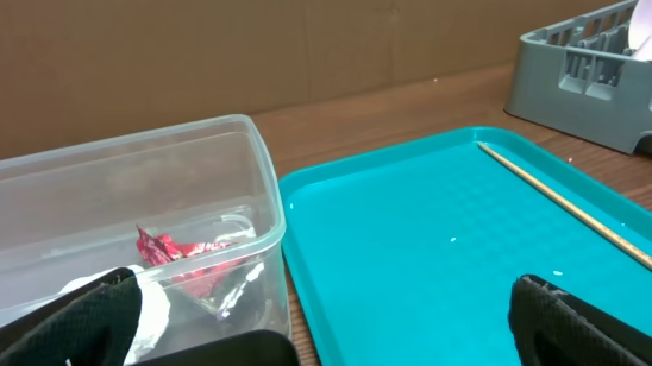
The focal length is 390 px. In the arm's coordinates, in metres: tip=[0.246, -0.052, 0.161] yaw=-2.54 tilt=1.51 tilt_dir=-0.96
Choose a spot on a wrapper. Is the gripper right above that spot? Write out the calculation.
Wrapper: at (161, 250)
Where the gripper would land: below the picture
Error right in the picture ~ -0.160 m
Error up in the picture ~ 0.187 m
Picture right, in the arm's axes = (cos(yaw), sin(yaw)) = (cos(-2.54), sin(-2.54)) = (-0.824, -0.566)
Picture up, in the arm's axes = (-sin(yaw), cos(yaw)) = (0.566, -0.824)
Move = error right * picture right + error up * picture up = -0.160 * (-0.824, -0.566) + 0.187 * (0.566, -0.824) = (0.238, -0.064) m
Goal = tip + move = (0.246, -0.052) + (0.238, -0.064) = (0.484, -0.116) m
Distance to move = sqrt(0.238**2 + (-0.064)**2) = 0.246 m
Lined up (within 0.02 m)? 0.246 >= 0.02, so no
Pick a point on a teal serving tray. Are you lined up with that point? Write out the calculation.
Teal serving tray: at (422, 234)
Where the gripper would land: below the picture
Error right in the picture ~ 0.075 m
Error up in the picture ~ 0.202 m
Picture right, in the arm's axes = (cos(yaw), sin(yaw)) = (cos(-2.54), sin(-2.54)) = (-0.824, -0.566)
Picture up, in the arm's axes = (-sin(yaw), cos(yaw)) = (0.566, -0.824)
Move = error right * picture right + error up * picture up = 0.075 * (-0.824, -0.566) + 0.202 * (0.566, -0.824) = (0.053, -0.209) m
Goal = tip + move = (0.246, -0.052) + (0.053, -0.209) = (0.299, -0.261) m
Distance to move = sqrt(0.053**2 + (-0.209)**2) = 0.216 m
Lined up (within 0.02 m)? 0.216 >= 0.02, so no
